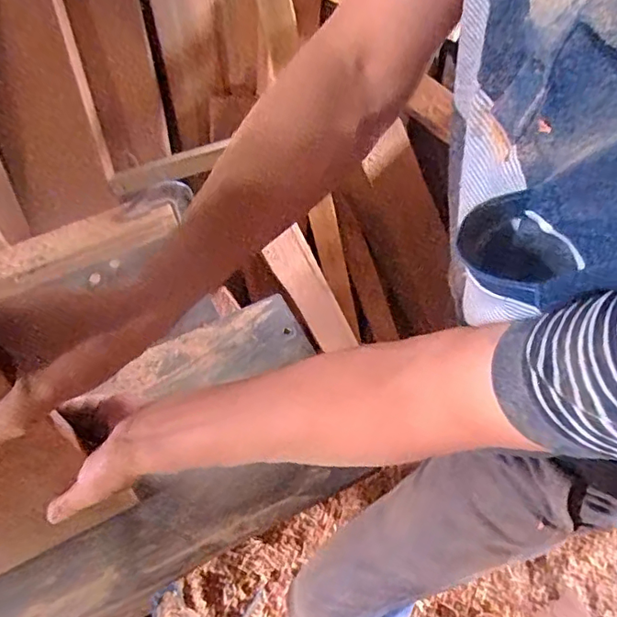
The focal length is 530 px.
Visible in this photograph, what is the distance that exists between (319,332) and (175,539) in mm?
530

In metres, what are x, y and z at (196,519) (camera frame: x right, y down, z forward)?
(-0.117, 0.220, 0.542)

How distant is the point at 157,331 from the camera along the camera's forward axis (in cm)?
37.9

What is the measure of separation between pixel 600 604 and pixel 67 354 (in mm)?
1172

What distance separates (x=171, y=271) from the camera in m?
0.375

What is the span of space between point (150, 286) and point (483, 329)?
221 millimetres

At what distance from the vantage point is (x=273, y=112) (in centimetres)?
38.0

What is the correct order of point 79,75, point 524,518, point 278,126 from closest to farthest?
point 278,126
point 524,518
point 79,75

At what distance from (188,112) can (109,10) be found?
0.600 feet

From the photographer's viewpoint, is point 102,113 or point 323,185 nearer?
point 323,185

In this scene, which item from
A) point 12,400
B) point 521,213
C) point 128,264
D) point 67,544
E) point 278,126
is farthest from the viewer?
point 128,264

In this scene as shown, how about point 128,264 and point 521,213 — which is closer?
point 521,213

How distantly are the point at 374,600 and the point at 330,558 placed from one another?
6.6 centimetres

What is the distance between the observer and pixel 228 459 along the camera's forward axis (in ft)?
1.298

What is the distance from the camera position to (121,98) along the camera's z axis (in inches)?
35.32

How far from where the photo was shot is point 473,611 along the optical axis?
38.65 inches

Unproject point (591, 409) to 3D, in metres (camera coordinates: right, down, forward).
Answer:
(0.113, 0.041, 0.212)

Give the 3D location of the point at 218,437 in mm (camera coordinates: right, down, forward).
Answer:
(-68, 99, 399)

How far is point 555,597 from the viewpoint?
1.018 m

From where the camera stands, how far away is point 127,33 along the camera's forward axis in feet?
2.856

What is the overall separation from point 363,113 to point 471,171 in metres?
0.091

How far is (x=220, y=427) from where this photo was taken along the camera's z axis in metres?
0.400

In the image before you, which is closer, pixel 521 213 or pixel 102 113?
pixel 521 213
